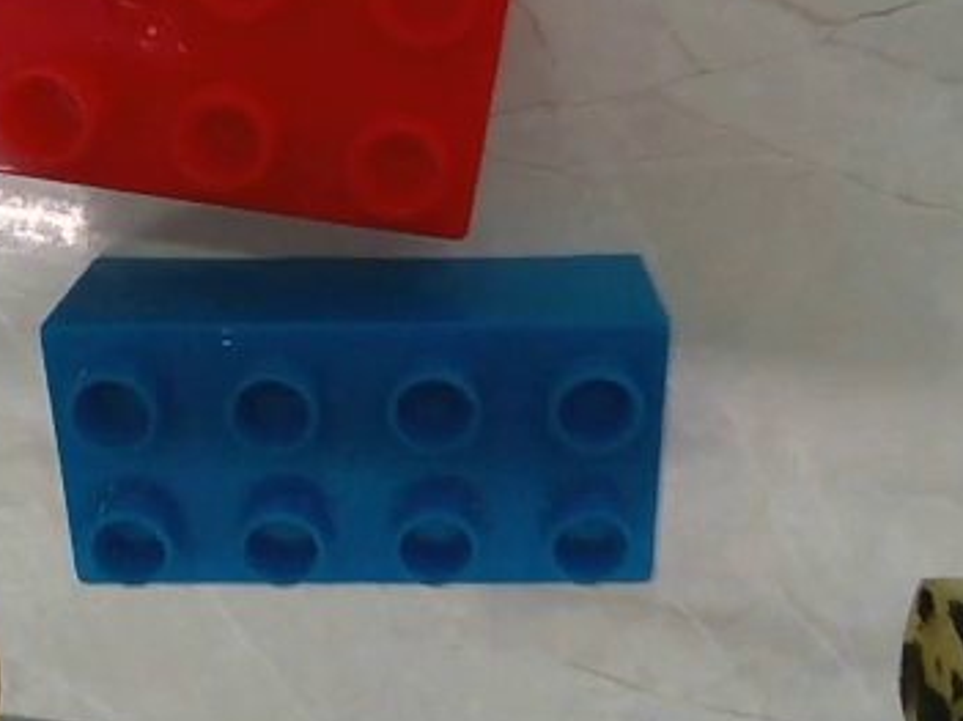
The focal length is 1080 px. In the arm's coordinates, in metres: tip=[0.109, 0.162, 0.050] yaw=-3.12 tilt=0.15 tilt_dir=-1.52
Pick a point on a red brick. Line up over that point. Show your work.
Red brick: pixel (155, 23)
Spot straight below the gripper: (445, 511)
Error right in the image ≈ -0.026 m
Error up in the image ≈ 0.050 m
Image right, in the arm's axes = (cos(yaw), sin(yaw)) = (cos(-3.12), sin(-3.12)) = (-1.000, -0.022)
Image up, in the arm's axes = (-sin(yaw), cos(yaw)) = (0.022, -1.000)
Move = error right * image right + error up * image up = -0.026 * (-1.000, -0.022) + 0.050 * (0.022, -1.000) = (0.027, -0.049) m
New position = tip + move = (0.109, 0.162) + (0.027, -0.049) = (0.136, 0.113) m
Distance to move = sqrt(0.027^2 + (-0.049)^2) = 0.056 m
Already lined up (within 0.02 m)? 0.056 >= 0.02, so no
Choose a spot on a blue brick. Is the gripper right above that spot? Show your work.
Blue brick: pixel (355, 420)
Spot straight below the gripper: (445, 511)
Error right in the image ≈ -0.010 m
Error up in the image ≈ 0.009 m
Image right, in the arm's axes = (cos(yaw), sin(yaw)) = (cos(-3.12), sin(-3.12)) = (-1.000, -0.022)
Image up, in the arm's axes = (-sin(yaw), cos(yaw)) = (0.022, -1.000)
Move = error right * image right + error up * image up = -0.010 * (-1.000, -0.022) + 0.009 * (0.022, -1.000) = (0.010, -0.009) m
New position = tip + move = (0.109, 0.162) + (0.010, -0.009) = (0.119, 0.153) m
Distance to move = sqrt(0.010^2 + (-0.009)^2) = 0.013 m
Lined up (within 0.02 m)? 0.013 < 0.02, so yes
